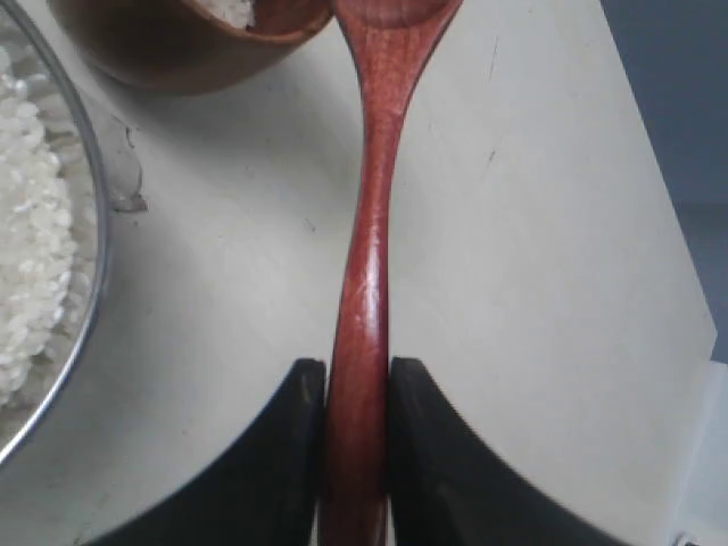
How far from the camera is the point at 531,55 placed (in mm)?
366

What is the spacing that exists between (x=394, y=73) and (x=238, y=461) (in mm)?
87

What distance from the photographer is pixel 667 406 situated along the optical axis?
0.554 meters

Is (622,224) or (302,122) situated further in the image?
(622,224)

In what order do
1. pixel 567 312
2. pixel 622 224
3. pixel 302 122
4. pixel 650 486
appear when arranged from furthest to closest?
1. pixel 650 486
2. pixel 622 224
3. pixel 567 312
4. pixel 302 122

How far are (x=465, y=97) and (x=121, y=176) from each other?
201 mm

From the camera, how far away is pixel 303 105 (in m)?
0.249

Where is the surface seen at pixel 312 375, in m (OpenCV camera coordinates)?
(-0.009, 0.024, 0.105)

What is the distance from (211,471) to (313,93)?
0.203m

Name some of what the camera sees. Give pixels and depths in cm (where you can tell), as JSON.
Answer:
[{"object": "little rice", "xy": [232, 10]}, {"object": "wooden spoon", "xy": [371, 228], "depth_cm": 11.3}, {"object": "cup", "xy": [171, 51], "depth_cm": 15.0}]

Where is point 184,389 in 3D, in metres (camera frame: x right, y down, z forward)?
(-0.069, 0.054, 0.218)

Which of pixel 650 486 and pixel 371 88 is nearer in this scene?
pixel 371 88

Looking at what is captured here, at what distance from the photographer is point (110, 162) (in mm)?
194

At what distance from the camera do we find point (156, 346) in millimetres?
210

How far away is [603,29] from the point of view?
16.92 inches

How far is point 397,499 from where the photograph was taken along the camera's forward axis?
3.84 inches

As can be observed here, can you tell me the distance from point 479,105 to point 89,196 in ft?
0.818

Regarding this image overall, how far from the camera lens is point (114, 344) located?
200 mm
